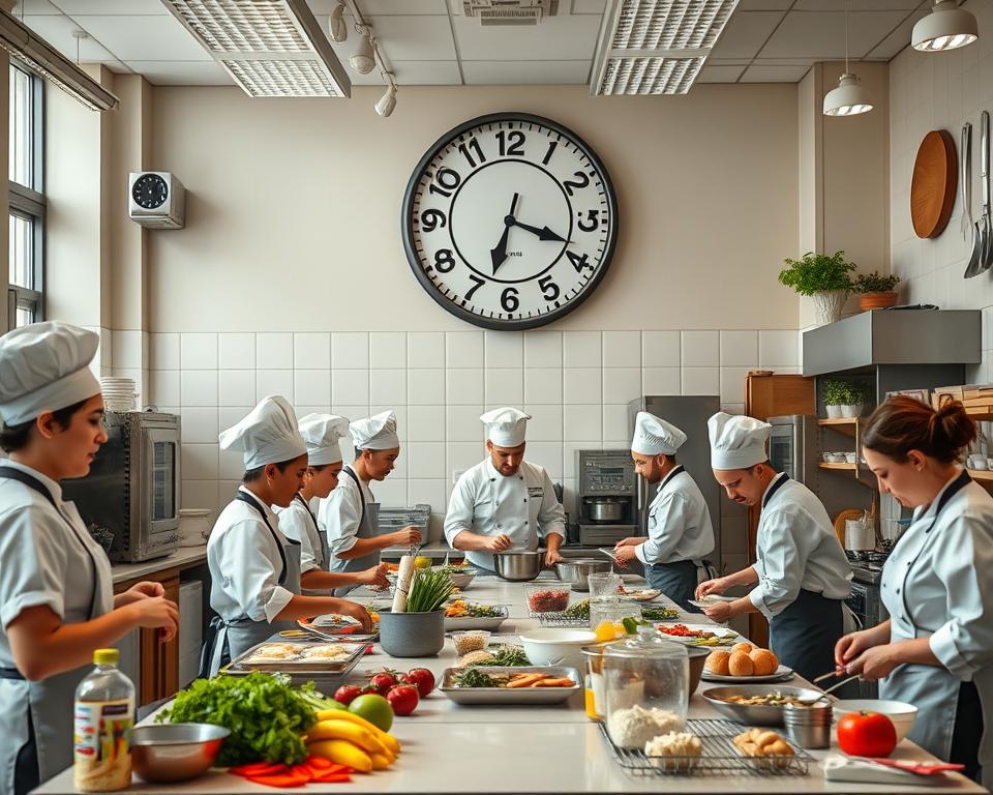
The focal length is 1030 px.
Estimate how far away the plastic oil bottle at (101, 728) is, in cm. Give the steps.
Opposite edges: (107, 648), (102, 792)
True size ≈ 24.3 cm
Size in the image = √((107 − 102)² + (792 − 648)²) = 144 px
Distance from the camera = focal length × true size / size in the image = 1030 × 24.3 / 144 = 173.8 cm
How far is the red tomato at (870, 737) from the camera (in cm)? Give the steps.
Opposite edges: (835, 734), (897, 734)
True size ≈ 11.3 cm
Size in the image = 897 − 835 = 62 px
Distance from the camera = focal length × true size / size in the image = 1030 × 11.3 / 62 = 187.7 cm
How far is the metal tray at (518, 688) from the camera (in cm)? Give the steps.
Opposite edges: (440, 685), (581, 685)
True size ≈ 31.9 cm
Size in the image = 581 − 440 = 141 px
Distance from the camera = focal length × true size / size in the image = 1030 × 31.9 / 141 = 233.0 cm
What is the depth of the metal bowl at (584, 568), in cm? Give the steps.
Opposite edges: (556, 570), (612, 570)
True size ≈ 22.7 cm
Size in the image = 612 − 556 = 56 px
Distance from the camera = focal length × true size / size in the image = 1030 × 22.7 / 56 = 417.5 cm
